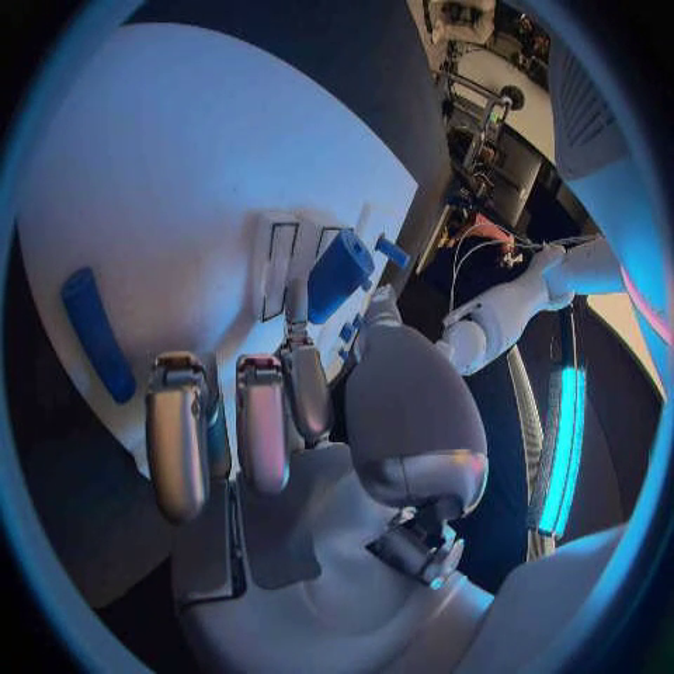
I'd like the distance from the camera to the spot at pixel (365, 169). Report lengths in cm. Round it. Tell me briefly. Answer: Estimated at 14 cm.
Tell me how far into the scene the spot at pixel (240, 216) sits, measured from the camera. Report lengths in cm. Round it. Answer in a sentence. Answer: I'd say 8 cm.
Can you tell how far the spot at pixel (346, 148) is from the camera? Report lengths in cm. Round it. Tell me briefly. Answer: Depth: 11 cm.
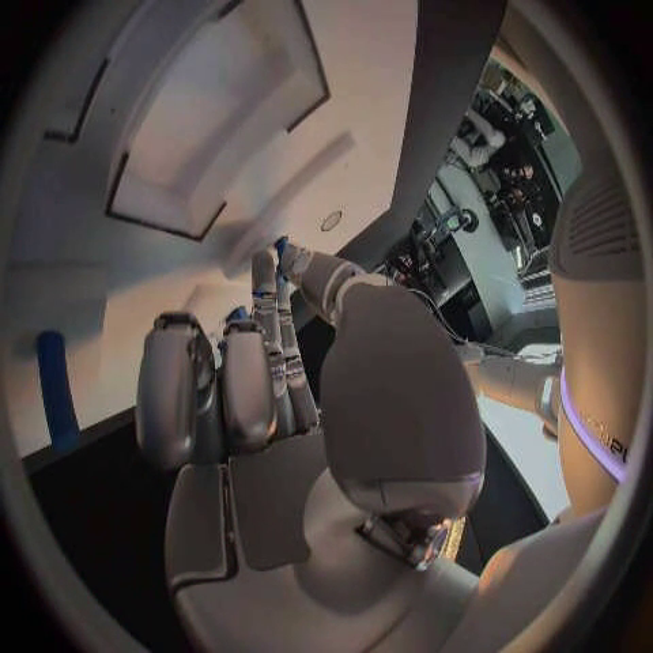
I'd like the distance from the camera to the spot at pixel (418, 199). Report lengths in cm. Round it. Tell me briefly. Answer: Estimated at 28 cm.
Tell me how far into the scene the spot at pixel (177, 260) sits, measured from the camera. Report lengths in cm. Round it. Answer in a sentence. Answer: I'd say 8 cm.
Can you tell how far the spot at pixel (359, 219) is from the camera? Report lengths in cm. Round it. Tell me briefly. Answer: Depth: 20 cm.
